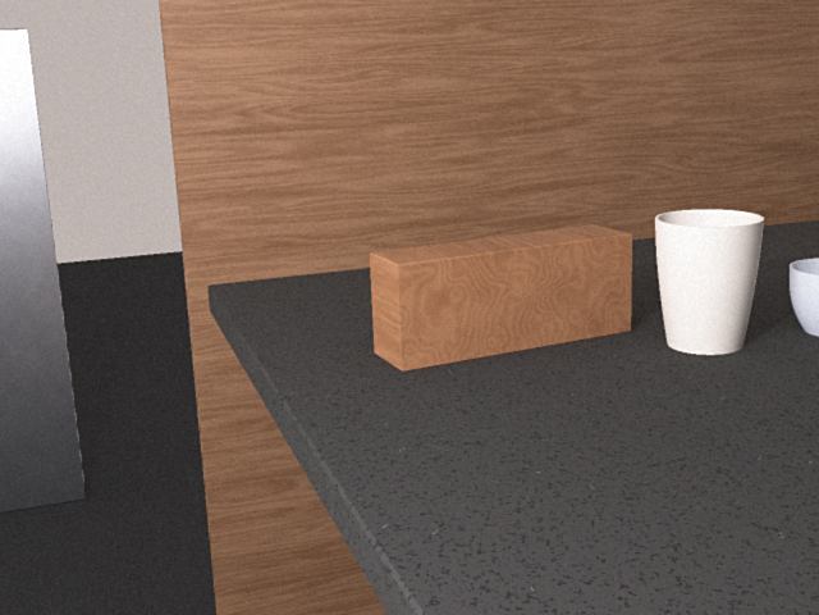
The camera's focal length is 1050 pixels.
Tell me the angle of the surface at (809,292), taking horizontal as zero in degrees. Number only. 85
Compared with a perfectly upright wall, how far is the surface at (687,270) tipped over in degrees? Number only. 6
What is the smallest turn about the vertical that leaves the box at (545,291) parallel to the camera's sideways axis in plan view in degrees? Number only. 24
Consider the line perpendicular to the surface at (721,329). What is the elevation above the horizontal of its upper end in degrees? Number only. 9
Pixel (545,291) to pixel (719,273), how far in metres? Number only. 0.131
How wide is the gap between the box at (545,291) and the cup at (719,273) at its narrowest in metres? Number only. 0.025
